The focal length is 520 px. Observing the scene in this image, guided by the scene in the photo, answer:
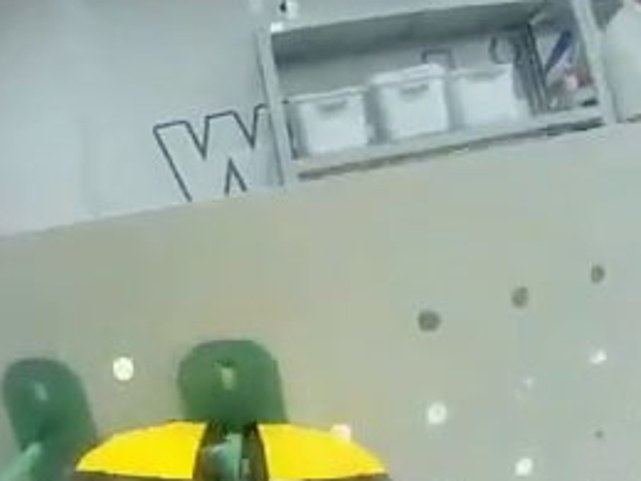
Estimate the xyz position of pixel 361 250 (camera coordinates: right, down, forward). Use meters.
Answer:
(0.010, 0.002, 0.125)

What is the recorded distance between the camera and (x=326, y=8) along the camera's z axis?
257.4 cm

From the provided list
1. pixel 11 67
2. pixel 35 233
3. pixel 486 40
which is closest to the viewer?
pixel 35 233

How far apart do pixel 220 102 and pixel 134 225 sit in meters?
2.575

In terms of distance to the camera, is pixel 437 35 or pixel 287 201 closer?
pixel 287 201

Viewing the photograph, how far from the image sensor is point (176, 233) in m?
0.121

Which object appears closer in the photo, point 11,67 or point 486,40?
point 11,67

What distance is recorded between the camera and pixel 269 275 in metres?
0.124

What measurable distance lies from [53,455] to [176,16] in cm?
276.8

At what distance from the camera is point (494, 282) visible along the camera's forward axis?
0.129 meters

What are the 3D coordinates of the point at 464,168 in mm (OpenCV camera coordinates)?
(36, -17, 127)

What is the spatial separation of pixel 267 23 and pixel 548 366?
2.046m

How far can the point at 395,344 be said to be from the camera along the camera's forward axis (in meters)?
0.128

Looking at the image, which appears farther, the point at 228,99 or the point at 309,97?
the point at 228,99

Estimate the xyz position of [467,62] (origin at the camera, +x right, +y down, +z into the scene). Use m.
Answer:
(0.833, -0.937, 2.674)

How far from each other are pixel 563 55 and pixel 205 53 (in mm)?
2000

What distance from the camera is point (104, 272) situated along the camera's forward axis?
12.0cm

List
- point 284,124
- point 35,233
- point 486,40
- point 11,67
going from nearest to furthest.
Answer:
point 35,233, point 284,124, point 11,67, point 486,40

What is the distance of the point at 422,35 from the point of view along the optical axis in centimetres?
240.8

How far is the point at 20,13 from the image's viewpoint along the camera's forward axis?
2.282m

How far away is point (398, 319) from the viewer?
0.418 feet

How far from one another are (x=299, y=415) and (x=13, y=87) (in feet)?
9.241

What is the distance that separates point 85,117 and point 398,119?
1.569 meters
